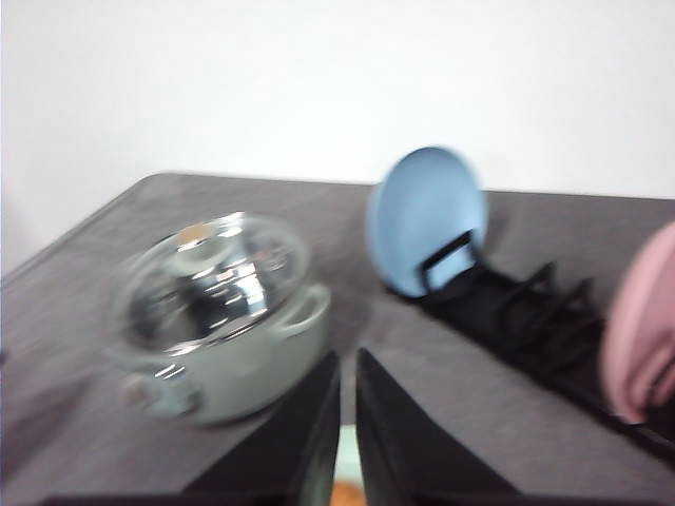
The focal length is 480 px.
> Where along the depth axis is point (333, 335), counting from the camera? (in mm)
644
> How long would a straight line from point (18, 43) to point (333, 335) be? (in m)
1.078
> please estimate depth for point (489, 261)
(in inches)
28.2
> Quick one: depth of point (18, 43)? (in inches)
44.1
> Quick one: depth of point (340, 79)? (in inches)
34.4
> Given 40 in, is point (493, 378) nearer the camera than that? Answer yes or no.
yes
